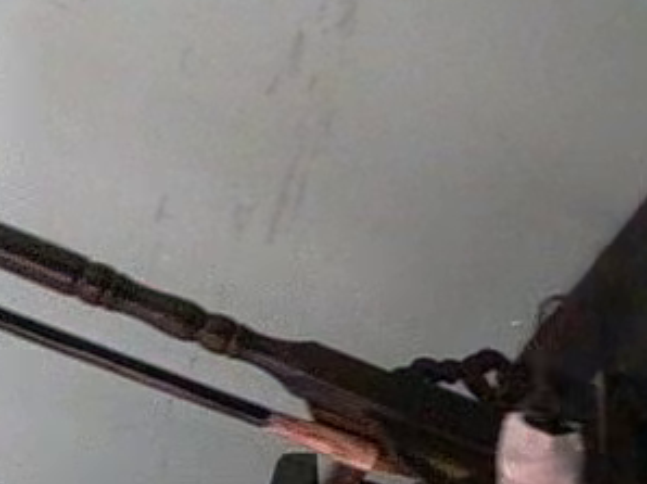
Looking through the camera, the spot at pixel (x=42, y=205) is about 497 millimetres away.
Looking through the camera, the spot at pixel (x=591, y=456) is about 296 millimetres away.
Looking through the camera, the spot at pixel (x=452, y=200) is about 432 millimetres away.
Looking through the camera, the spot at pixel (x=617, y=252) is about 401 millimetres away.
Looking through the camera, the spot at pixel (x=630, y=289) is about 372 millimetres away.
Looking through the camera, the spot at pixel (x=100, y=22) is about 405 millimetres away.
